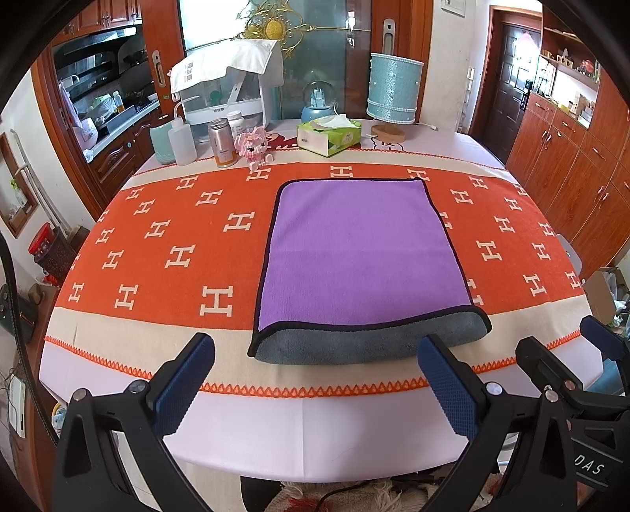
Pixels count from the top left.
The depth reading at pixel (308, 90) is 53.9 cm.
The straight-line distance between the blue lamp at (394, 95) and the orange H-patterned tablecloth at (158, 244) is 61.8 cm.
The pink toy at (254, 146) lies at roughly 45.9 cm from the camera.
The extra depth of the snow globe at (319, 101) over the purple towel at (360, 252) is 21.8 cm.
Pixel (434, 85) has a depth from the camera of 56.8 cm.
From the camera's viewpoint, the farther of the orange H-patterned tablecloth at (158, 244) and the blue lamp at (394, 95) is the blue lamp.
